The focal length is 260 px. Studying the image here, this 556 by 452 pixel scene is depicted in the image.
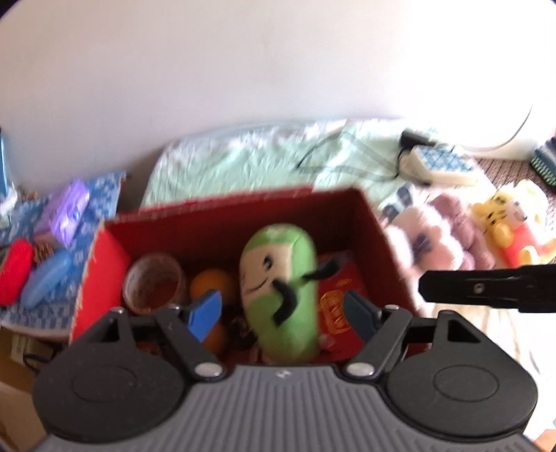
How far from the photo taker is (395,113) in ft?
1.993

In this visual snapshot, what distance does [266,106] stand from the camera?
1.824 feet

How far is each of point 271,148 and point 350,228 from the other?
314mm

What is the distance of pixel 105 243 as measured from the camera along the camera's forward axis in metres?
0.232

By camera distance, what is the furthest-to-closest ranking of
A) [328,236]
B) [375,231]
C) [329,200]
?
[328,236] > [329,200] > [375,231]

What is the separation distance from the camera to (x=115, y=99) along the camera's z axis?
0.453 meters

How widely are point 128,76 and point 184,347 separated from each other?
61.6 centimetres

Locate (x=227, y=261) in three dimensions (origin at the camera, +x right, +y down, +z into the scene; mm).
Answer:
(-71, 36, 307)

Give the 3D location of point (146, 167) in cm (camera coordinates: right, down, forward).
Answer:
(-37.6, -17.3, 61.0)

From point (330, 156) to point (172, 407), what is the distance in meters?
0.515

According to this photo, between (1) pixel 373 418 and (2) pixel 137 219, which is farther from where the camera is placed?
(2) pixel 137 219

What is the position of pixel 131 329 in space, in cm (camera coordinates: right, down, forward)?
(-5.7, 3.6, 7.7)

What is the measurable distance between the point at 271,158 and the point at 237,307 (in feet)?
1.101

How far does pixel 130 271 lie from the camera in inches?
10.64

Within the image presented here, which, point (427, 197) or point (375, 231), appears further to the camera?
point (427, 197)

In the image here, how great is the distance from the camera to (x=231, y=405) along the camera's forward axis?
4.7 cm

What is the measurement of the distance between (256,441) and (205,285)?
0.801ft

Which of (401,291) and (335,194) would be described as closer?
(401,291)

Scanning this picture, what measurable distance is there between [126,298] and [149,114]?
46.4cm

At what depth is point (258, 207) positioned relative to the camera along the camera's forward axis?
256 mm

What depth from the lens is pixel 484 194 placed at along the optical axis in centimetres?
44.3

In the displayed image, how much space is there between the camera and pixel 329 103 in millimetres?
570

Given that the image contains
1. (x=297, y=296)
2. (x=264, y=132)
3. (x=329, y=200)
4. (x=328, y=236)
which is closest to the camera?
(x=297, y=296)
